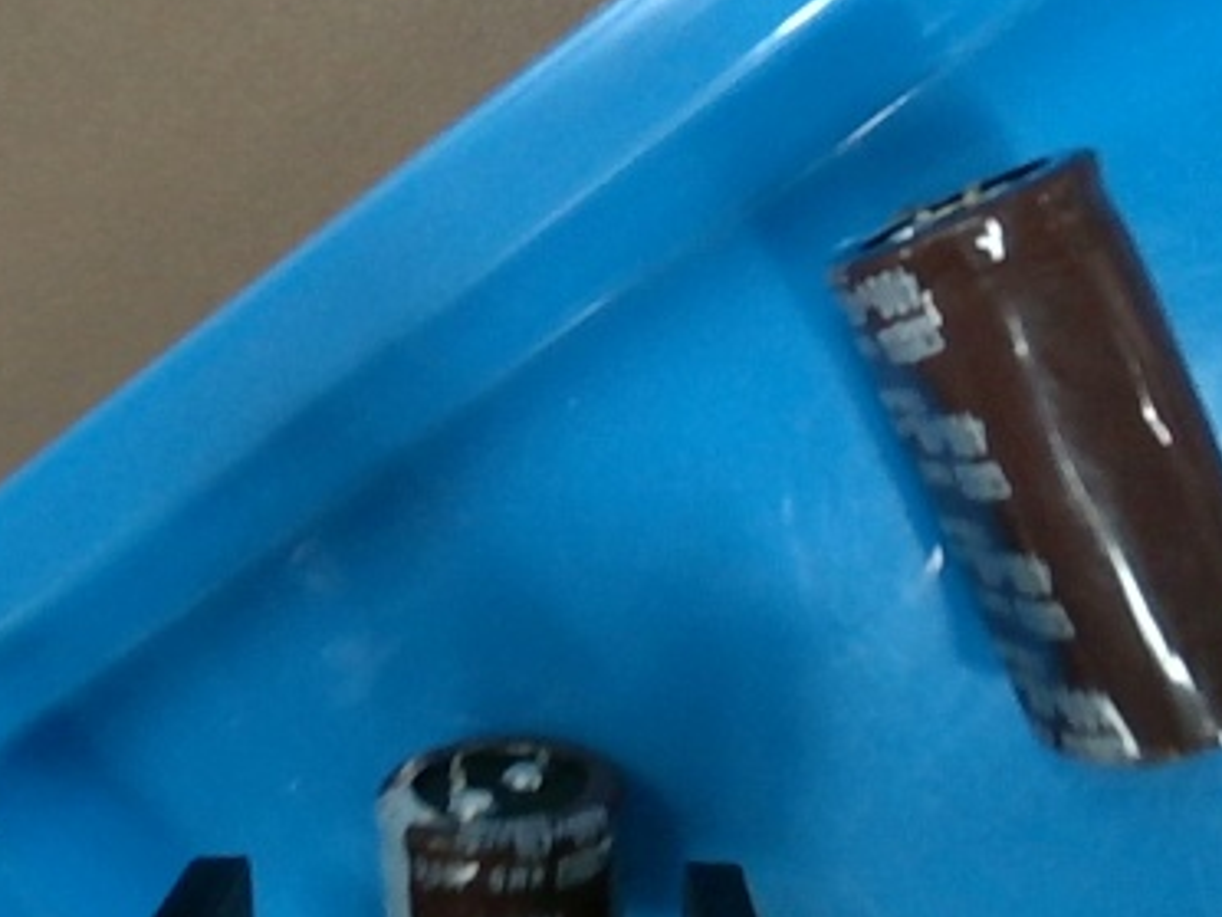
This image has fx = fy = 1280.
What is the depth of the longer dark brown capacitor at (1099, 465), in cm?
13.2
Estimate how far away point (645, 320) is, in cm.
15.4
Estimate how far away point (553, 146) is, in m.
0.123
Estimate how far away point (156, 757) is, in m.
0.176
